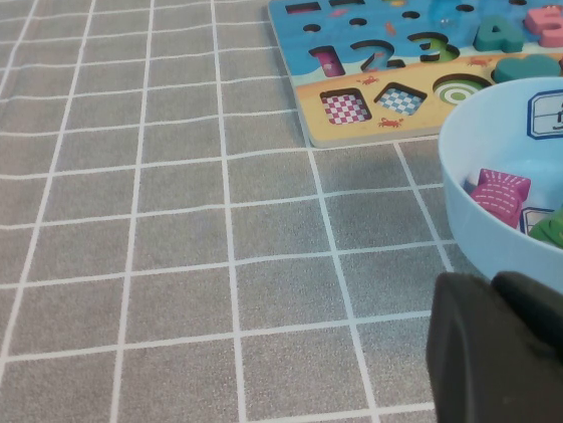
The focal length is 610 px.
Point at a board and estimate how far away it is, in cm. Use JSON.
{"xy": [382, 60], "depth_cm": 44.0}
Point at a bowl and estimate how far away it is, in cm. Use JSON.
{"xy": [511, 129], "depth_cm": 32.3}
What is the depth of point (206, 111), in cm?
41.9
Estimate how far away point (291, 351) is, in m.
0.268
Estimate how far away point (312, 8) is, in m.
0.514
